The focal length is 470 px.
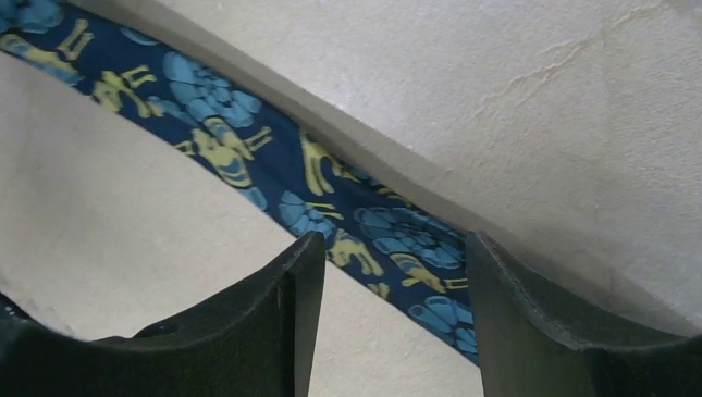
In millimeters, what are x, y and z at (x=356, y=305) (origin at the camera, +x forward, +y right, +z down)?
(213, 3, 48)

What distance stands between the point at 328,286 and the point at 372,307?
0.023 meters

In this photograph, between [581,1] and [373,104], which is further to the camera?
[373,104]

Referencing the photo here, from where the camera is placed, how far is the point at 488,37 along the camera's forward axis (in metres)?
0.148

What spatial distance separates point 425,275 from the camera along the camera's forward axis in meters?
0.182

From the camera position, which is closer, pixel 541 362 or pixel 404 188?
pixel 541 362

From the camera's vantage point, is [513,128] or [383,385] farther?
[383,385]

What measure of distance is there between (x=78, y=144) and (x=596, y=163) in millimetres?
253

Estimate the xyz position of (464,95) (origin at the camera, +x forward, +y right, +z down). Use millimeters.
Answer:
(158, 39, -35)

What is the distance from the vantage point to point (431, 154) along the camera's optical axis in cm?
17.2

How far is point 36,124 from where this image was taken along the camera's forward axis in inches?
10.85

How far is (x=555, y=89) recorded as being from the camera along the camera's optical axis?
14.4 centimetres

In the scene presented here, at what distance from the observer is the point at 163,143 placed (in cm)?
23.4

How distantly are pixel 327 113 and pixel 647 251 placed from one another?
12.5 cm

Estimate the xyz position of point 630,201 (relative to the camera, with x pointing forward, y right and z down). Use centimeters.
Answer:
(14.4, 9.1, 0.1)

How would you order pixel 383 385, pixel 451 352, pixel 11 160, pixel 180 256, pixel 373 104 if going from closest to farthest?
pixel 373 104 < pixel 451 352 < pixel 383 385 < pixel 180 256 < pixel 11 160

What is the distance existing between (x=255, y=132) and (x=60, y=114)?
13.5 cm

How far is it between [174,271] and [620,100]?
0.229 metres

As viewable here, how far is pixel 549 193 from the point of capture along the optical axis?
156 mm

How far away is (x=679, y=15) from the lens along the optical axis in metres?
0.122

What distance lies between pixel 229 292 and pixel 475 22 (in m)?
0.112

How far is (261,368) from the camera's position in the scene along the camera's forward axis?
0.084m

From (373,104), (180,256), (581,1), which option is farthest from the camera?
(180,256)
